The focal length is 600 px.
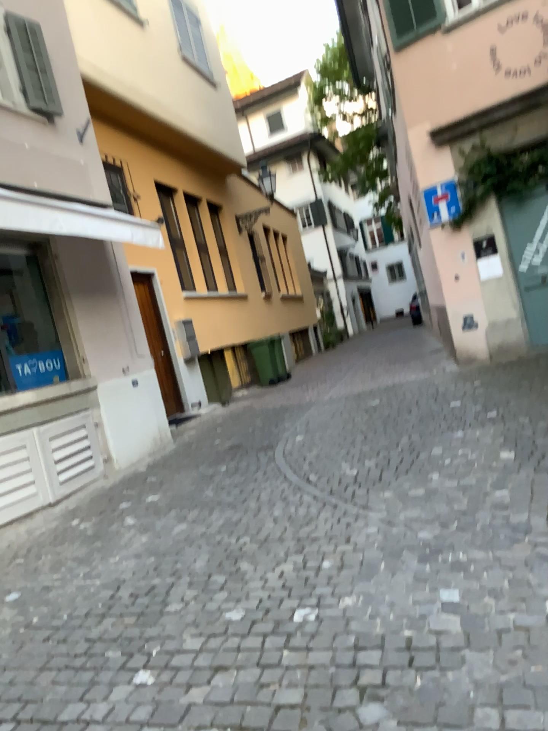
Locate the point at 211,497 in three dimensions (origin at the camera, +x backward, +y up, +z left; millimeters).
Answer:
(-4605, -1061, 468)

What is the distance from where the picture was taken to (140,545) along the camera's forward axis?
156 inches

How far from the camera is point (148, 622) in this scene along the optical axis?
116 inches

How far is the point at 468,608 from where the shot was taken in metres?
2.52

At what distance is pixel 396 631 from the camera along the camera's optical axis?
2.46m

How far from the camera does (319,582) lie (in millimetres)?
3002

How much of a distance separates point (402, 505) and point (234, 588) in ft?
4.17

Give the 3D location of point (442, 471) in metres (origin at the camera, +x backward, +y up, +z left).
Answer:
(-4.19, -0.79, -1.18)

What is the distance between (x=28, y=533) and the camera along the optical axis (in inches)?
186

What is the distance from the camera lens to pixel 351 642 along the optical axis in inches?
95.7

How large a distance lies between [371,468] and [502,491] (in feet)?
3.95

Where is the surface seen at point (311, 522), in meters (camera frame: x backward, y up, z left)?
(-3.87, -1.06, -0.25)

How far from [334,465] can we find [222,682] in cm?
263

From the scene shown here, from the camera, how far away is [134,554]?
3.83 metres

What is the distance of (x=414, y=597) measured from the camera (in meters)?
2.69

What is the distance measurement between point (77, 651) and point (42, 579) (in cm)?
105
